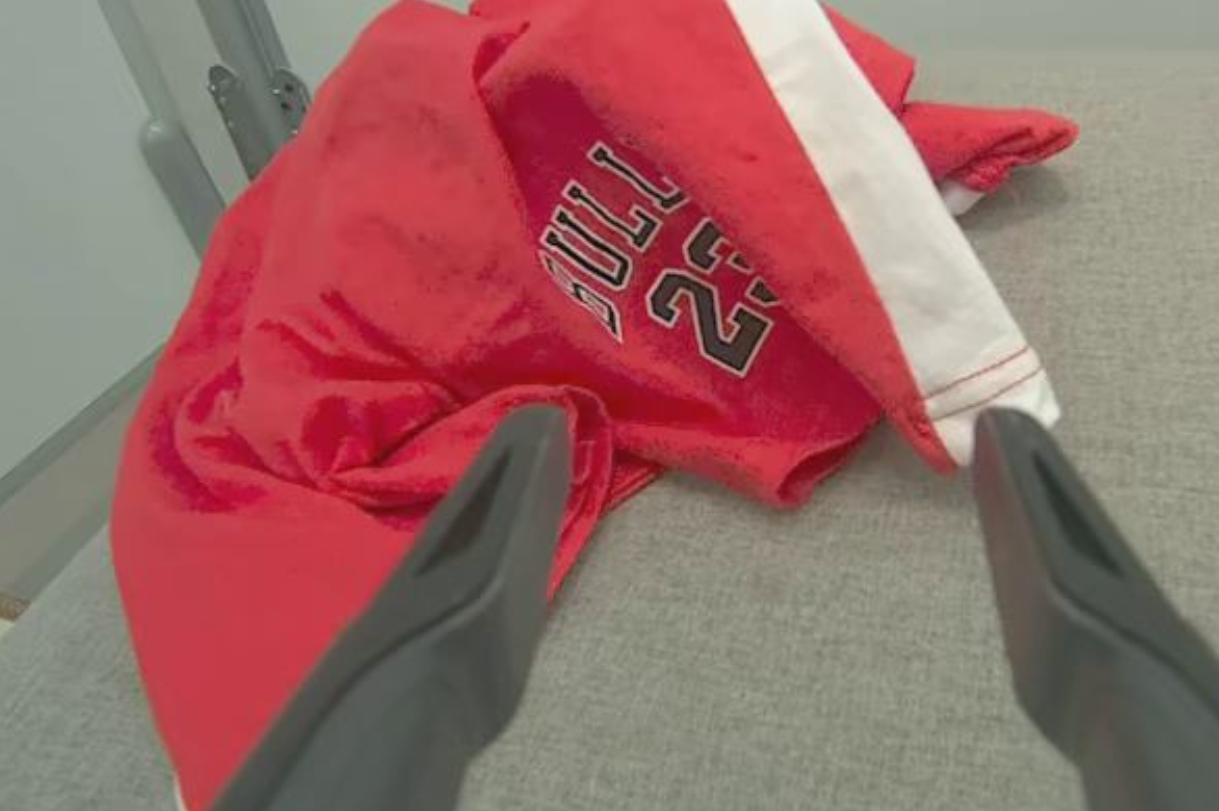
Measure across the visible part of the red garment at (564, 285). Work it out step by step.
Real size ~ 25.3 cm
Opposite edges: (117, 492), (956, 106)
Apparent size = sqrt((956 - 117)**2 + (492 - 106)**2) = 924 px
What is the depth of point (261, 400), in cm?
24.9
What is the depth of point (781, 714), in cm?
20.0
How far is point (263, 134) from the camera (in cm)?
88.4
